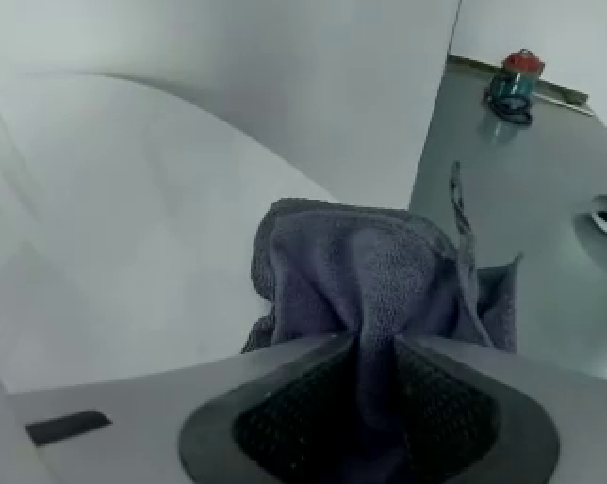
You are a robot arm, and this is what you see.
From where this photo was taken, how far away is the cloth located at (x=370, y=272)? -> 11.4 cm
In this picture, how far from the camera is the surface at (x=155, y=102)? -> 28.0 cm
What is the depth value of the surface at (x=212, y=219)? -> 17.8 cm
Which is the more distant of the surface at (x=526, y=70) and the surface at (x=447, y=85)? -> the surface at (x=447, y=85)
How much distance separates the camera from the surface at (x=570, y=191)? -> 113.6 cm
